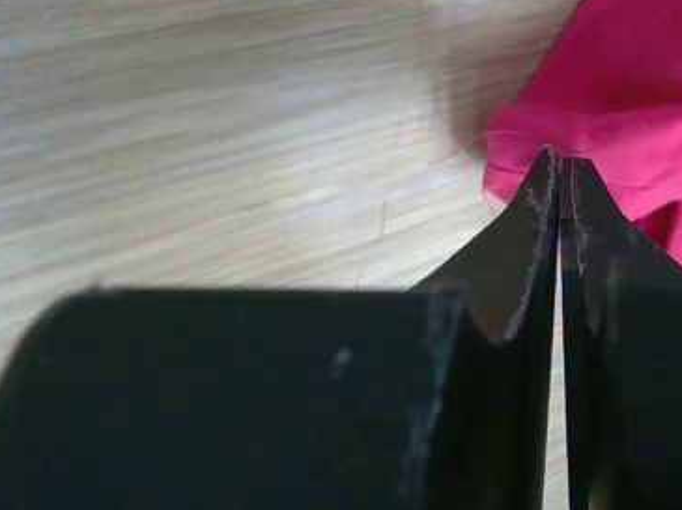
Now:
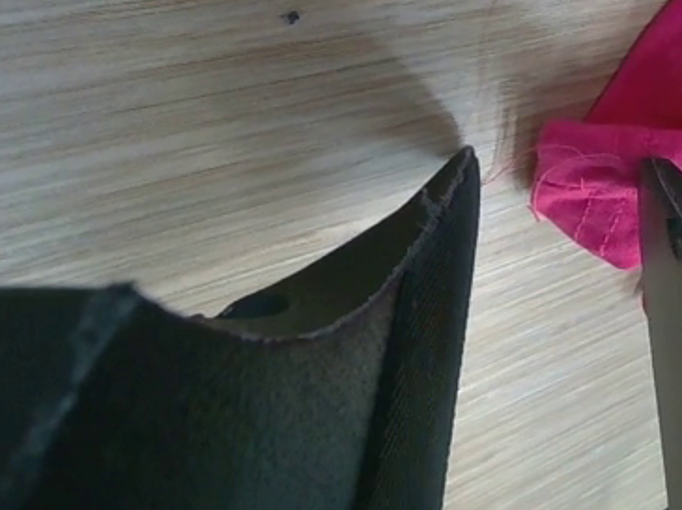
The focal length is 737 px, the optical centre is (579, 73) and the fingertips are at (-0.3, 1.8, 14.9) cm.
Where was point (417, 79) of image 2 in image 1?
[357, 51]
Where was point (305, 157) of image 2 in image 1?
[253, 127]
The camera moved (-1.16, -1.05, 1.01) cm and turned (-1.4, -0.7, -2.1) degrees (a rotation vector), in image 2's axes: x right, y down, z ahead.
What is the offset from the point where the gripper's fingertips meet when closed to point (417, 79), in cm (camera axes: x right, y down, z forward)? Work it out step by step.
Same point in image 1: (357, 51)
Lens distortion: small
Without the rotation = (357, 51) rotated by (1.4, 0.7, 2.1) degrees = (368, 25)
Disparity in y = 25 - 79 = -54 px
Pixels from centre = 25 - 73 = -48 px
Depth = (focal length * move down - pixels from centre * move ahead) / disparity = (737 * (-1.05) - (-48) * 1.01) / (-54) = (-773.85 - (-48.48)) / (-54) = -725.37 / (-54) = 13.4 cm
Right of the camera = (x - centre x) * depth / focal length = (417 - 579) * 13.4 / 737 = -2.9 cm
Down from the camera = (y - centre y) * depth / focal length = (79 - 73) * 13.4 / 737 = 0.1 cm
Offset = (right, down, depth) - fingertips = (-2.9, 0.1, 13.4) - (-0.3, 1.8, 14.9) = (-2.6, -1.7, -1.5) cm
Would closing now pinch that exact spot? no
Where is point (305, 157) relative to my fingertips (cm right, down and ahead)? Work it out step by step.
Same point in image 1: (253, 127)
Lens distortion: small
Without the rotation = (253, 127) rotated by (1.4, 0.7, 2.1) degrees = (263, 97)
Disparity in y = 97 - 157 = -60 px
Pixels from centre = 97 - 73 = 24 px
Depth = (focal length * move down - pixels from centre * move ahead) / disparity = (737 * (-1.05) - 24 * 1.01) / (-60) = (-773.85 - 24.24) / (-60) = -798.09 / (-60) = 13.3 cm
Right of the camera = (x - centre x) * depth / focal length = (305 - 579) * 13.3 / 737 = -4.9 cm
Down from the camera = (y - centre y) * depth / focal length = (157 - 73) * 13.3 / 737 = 1.5 cm
Offset = (right, down, depth) - fingertips = (-4.9, 1.5, 13.3) - (-0.3, 1.8, 14.9) = (-4.6, -0.3, -1.6) cm
Would closing now pinch that exact spot? maybe
